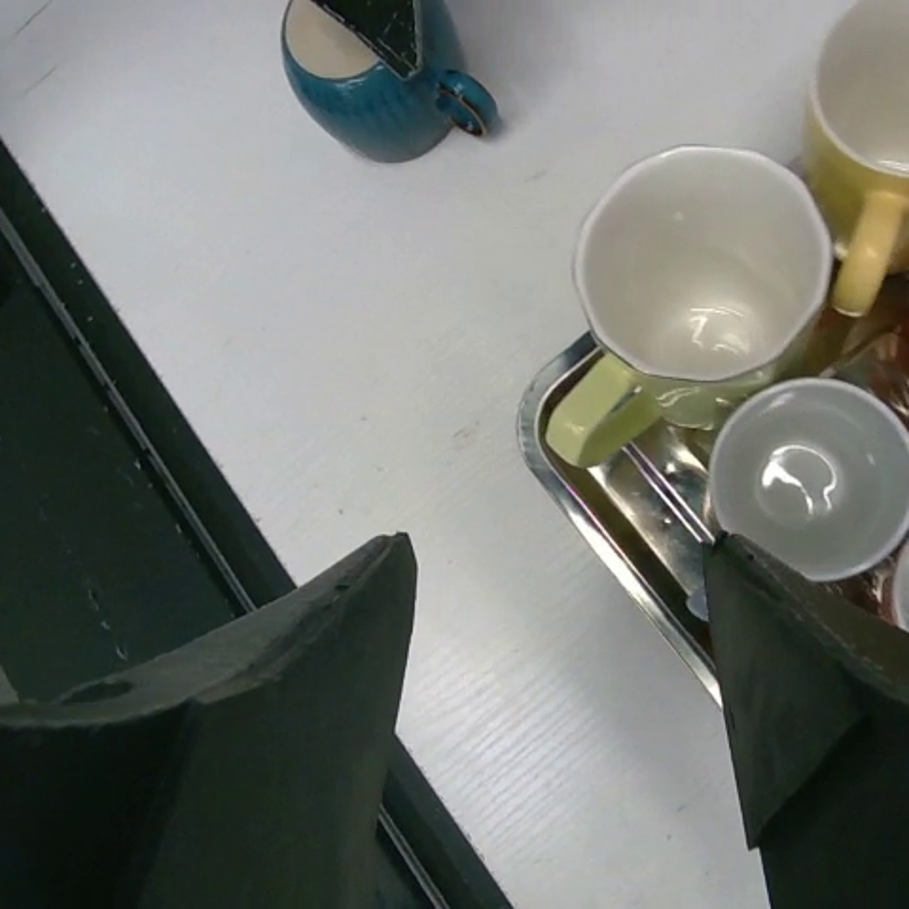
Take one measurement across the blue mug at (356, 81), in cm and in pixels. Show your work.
True span ≈ 8.8 cm
Edges: (288, 81), (476, 81)
Apparent span = 476 - 288 = 188 px
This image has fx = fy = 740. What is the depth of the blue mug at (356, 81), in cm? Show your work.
Distance = focal length · true span / apparent span = 740 · 8.8 / 188 = 34.6 cm
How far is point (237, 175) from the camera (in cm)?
40.9
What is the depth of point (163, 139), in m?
0.42
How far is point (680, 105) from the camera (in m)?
0.37
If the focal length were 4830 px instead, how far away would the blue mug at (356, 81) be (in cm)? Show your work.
Distance = focal length · true span / apparent span = 4830 · 8.8 / 188 = 226.1 cm
